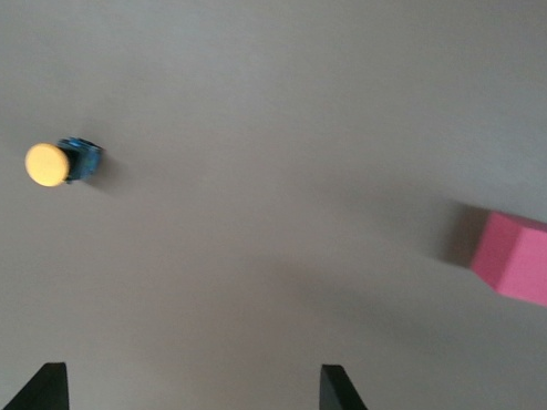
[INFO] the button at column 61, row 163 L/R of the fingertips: left
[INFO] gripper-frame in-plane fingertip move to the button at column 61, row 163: 13.0 centimetres to the left, then 9.9 centimetres up
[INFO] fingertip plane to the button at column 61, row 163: 22.2 centimetres
